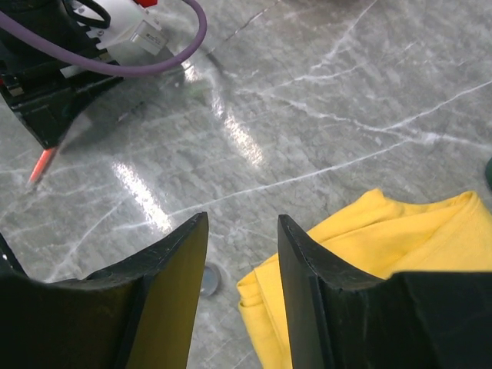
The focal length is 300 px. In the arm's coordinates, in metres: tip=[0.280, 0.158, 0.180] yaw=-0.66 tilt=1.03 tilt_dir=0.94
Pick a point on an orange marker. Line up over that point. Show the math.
Orange marker: pixel (47, 157)
Where the gripper would land: (256, 225)
Offset right in the picture ≈ -0.237 m
Offset up in the picture ≈ 0.075 m
Picture right, in the arm's axes = (cos(yaw), sin(yaw)) = (cos(-0.66), sin(-0.66)) = (0.790, -0.613)
Picture up, in the arm's axes = (-sin(yaw), cos(yaw)) = (0.613, 0.790)
Move = offset right × picture right + offset up × picture up = -0.237 × (0.790, -0.613) + 0.075 × (0.613, 0.790) = (-0.141, 0.205) m
Goal = tip + move = (0.280, 0.158) + (-0.141, 0.205) = (0.139, 0.363) m
Length of the move = √((-0.141)² + 0.205²) = 0.249 m
Lined up before moving (within 0.02 m)? 0.249 ≥ 0.02, so no
